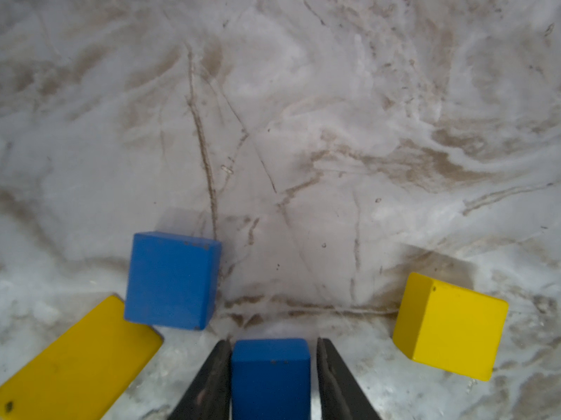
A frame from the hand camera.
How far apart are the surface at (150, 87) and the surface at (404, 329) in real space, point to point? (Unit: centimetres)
About 14.1 cm.
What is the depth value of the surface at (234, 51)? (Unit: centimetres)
About 10.3 cm.
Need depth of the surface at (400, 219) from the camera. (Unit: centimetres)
About 10.3 cm.
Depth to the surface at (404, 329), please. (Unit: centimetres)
About 9.5 cm.
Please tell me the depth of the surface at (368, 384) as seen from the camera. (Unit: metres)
About 0.100 m.
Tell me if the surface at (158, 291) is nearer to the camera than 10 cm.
Yes.
